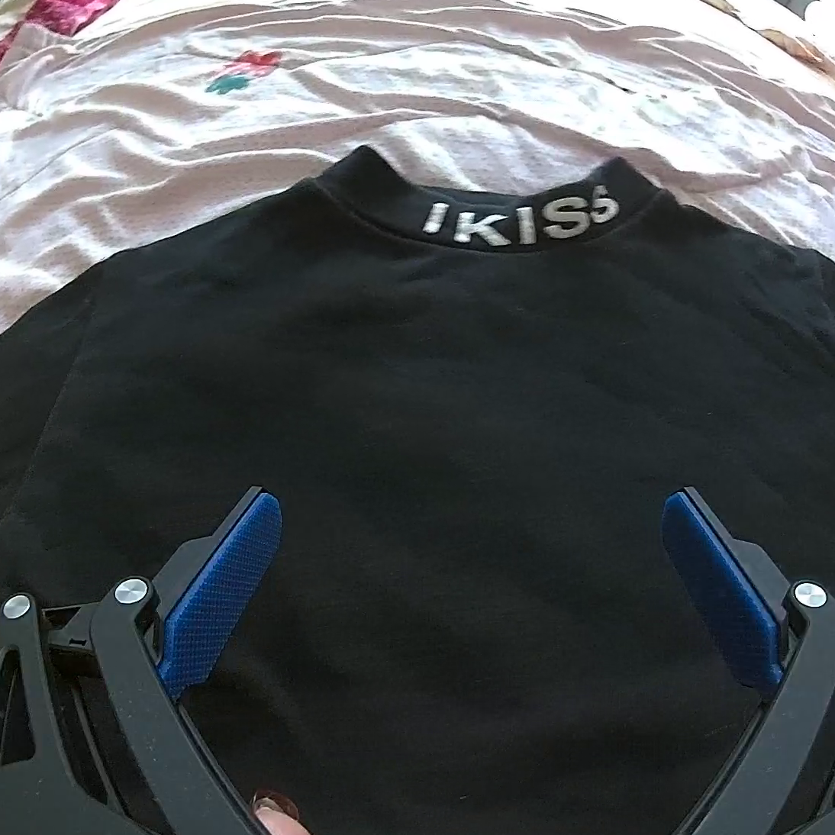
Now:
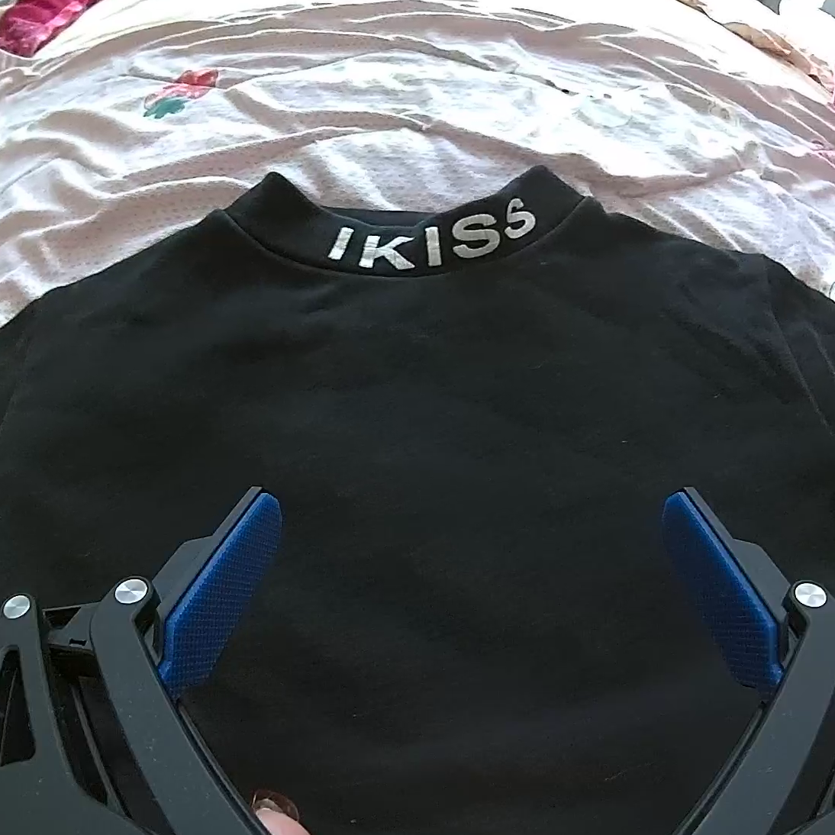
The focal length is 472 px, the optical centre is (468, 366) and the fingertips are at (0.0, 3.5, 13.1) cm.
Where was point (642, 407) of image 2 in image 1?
[721, 384]
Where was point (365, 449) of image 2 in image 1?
[468, 415]
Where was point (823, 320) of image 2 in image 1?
out of view
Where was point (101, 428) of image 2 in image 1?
[179, 392]
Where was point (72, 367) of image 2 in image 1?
[145, 329]
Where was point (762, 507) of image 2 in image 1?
[826, 480]
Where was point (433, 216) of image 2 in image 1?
[522, 198]
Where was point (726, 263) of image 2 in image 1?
[785, 256]
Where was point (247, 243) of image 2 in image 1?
[341, 212]
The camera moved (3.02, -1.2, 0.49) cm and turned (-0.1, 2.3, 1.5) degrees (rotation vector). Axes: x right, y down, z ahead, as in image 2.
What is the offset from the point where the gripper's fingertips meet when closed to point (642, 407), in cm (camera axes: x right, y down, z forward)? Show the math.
Match in image 1: (721, 384)
Lens distortion: too large to triangulate
Estimated depth ≈ 17.3 cm
Right of the camera ≈ 6.7 cm
Down from the camera ≈ 1.6 cm
Offset = (right, down, depth) - fingertips = (6.7, 1.6, 17.3) - (0.0, 3.5, 13.1) = (6.7, -1.9, 4.2) cm
Between the fingers? no
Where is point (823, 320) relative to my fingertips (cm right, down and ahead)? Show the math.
Match in image 1: out of view, so can't triangulate
Estimated depth ≈ 20.7 cm
Right of the camera ≈ 19.8 cm
Down from the camera ≈ -2.6 cm
Offset = (right, down, depth) - fingertips = (19.8, -2.6, 20.7) - (0.0, 3.5, 13.1) = (19.8, -6.1, 7.6) cm
Between the fingers? no
